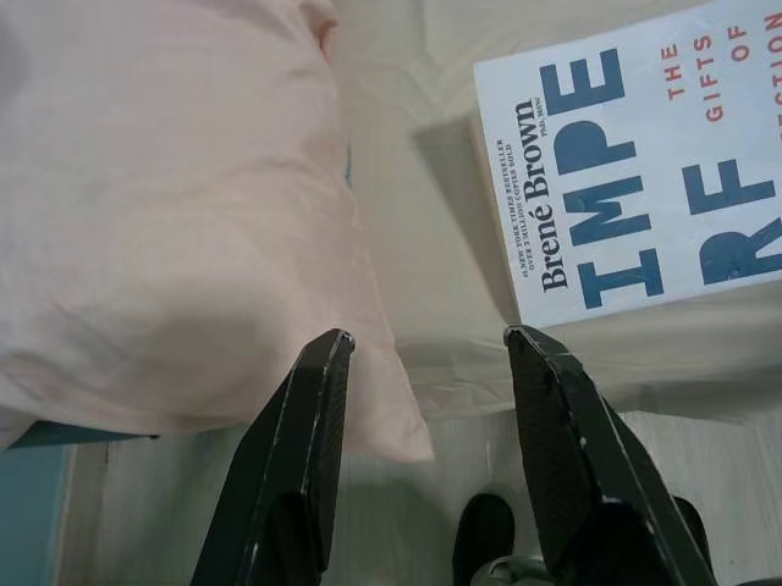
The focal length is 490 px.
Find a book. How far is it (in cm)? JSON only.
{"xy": [633, 137], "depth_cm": 25.8}
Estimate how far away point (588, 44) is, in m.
0.255
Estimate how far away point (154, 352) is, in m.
0.216
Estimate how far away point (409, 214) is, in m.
0.316
